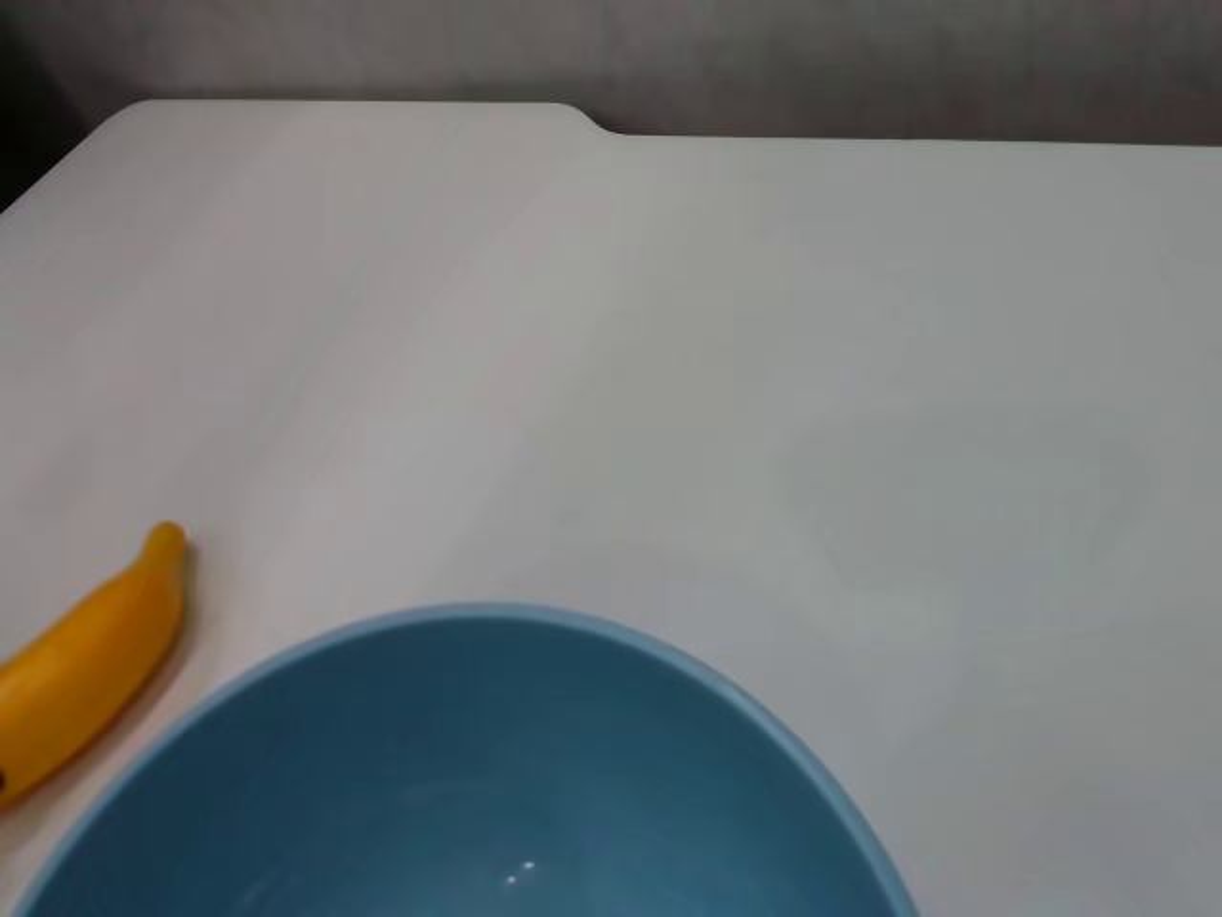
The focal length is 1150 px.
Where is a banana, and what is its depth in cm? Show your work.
Position in the image: (73, 679)
Edges: (54, 626), (124, 704)
Size in pixels = sqrt((124 - 54)^2 + (704 - 626)^2) = 105 px
True size: about 3.2 cm
Distance from the camera = focal length * true size / size in pixels = 1150 * 3.2 / 105 = 35.0 cm
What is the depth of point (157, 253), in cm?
59.3
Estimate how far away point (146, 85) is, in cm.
73.7
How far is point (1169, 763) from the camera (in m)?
0.248
